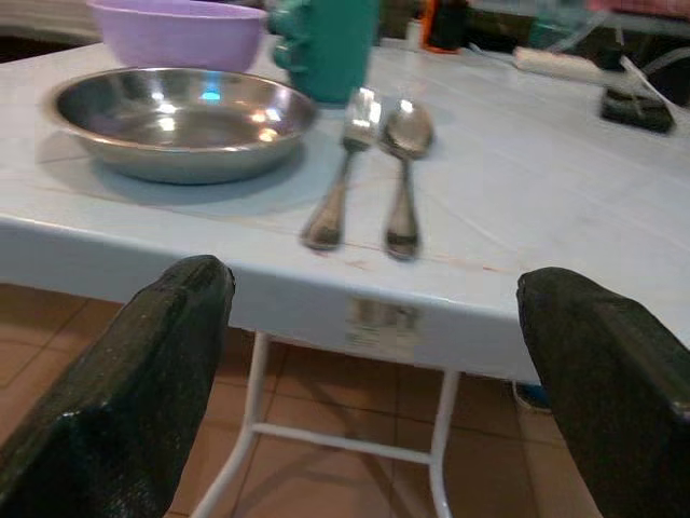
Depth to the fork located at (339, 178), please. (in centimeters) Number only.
27.2
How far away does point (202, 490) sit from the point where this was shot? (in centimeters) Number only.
78.8
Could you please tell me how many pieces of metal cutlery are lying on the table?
There are two pieces of metal cutlery on the table.
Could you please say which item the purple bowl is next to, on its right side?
The purple bowl is next to a teal cup-like container.
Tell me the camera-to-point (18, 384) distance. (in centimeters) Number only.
90.7
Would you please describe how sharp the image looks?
Somewhat blurry and soft
